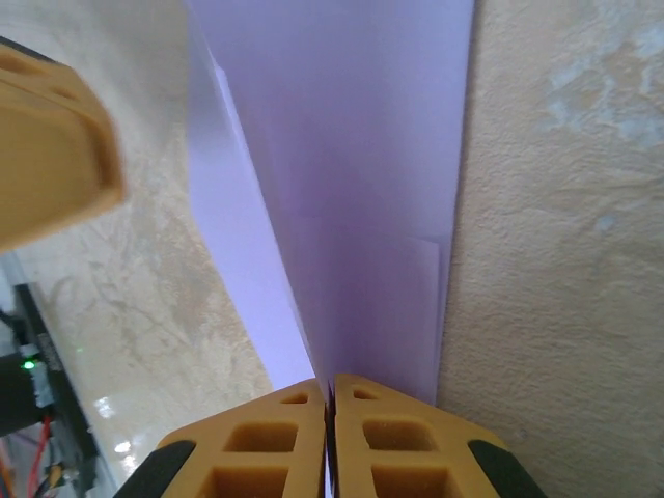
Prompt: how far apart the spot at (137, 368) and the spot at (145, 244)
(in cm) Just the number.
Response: 7.3

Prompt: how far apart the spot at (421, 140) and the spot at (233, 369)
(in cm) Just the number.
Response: 10.1

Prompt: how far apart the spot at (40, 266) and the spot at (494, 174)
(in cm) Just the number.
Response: 38.1

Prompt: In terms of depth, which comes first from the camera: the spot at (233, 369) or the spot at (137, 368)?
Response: spot at (233, 369)

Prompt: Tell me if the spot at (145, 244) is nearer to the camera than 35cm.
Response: yep

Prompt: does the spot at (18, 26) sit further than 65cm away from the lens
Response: nope

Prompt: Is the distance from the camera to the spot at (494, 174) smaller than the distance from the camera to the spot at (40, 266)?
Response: yep

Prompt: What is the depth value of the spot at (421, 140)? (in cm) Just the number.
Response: 7.7

